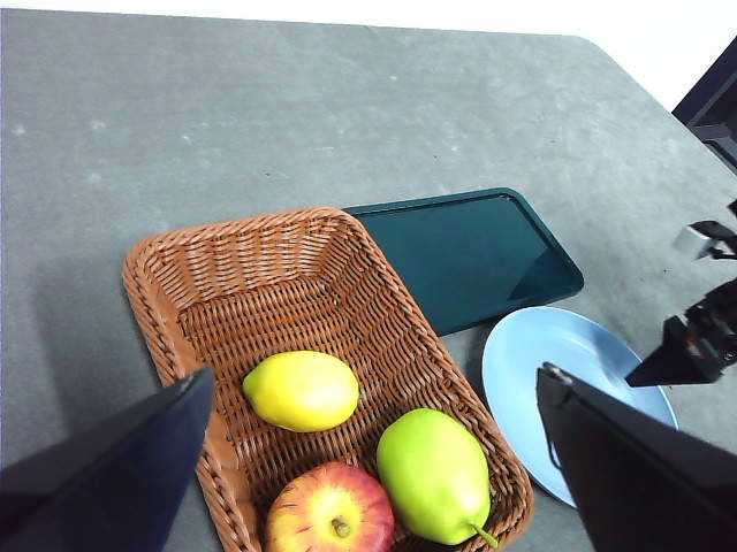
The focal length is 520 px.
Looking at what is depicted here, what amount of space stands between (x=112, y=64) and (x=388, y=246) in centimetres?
36.8

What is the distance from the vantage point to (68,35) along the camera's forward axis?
586 millimetres

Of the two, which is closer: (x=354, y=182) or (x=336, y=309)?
(x=336, y=309)

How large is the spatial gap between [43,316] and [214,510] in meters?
0.211

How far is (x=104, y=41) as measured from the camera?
60.0 cm

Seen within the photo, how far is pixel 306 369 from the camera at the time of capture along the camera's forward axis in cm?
35.6

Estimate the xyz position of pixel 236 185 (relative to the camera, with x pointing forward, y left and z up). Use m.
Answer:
(0.531, 0.143, 0.093)

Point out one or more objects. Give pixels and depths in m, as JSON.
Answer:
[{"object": "basket", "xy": [232, 269], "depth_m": 0.432}, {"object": "red apple", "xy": [331, 508], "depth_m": 0.296}, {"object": "green apple", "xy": [434, 474], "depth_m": 0.324}, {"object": "lemon", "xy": [301, 390], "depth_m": 0.348}]

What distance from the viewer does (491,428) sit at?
0.378 m

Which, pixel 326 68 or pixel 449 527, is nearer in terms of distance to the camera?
pixel 449 527

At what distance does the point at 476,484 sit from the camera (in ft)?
1.072

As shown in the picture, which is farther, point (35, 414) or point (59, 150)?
point (59, 150)

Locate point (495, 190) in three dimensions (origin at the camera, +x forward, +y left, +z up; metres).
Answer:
(0.658, -0.149, 0.109)

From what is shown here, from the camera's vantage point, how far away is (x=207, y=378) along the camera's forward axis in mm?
126

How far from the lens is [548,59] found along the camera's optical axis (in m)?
0.978

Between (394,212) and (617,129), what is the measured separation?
0.530m

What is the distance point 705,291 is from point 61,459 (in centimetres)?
76.6

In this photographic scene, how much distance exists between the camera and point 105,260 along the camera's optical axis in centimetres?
43.3
